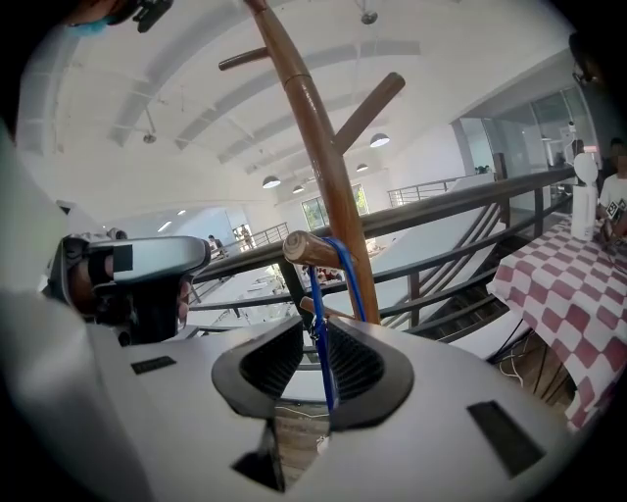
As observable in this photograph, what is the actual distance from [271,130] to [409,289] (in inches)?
189.97

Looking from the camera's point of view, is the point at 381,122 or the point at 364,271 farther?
the point at 381,122

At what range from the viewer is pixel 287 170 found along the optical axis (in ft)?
15.999

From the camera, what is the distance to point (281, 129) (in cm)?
344.7

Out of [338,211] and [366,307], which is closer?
[338,211]

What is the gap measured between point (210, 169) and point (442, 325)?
5.364m

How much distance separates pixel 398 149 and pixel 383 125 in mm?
908

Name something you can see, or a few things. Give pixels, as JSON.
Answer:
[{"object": "peg", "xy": [306, 247]}]

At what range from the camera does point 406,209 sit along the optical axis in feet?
1.423

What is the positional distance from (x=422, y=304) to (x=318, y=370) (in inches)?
25.13

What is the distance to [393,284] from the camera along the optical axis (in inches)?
82.97

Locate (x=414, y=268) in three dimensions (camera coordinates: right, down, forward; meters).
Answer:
(0.378, 0.079, 0.488)

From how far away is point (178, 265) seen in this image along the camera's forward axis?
88 mm

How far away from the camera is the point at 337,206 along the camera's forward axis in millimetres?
130

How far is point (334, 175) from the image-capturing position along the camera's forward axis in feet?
0.402

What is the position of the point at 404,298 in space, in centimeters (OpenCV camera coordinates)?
(144.4, 82.6, 208.7)

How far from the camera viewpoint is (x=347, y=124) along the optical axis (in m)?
0.108

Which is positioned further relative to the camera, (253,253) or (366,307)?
(253,253)
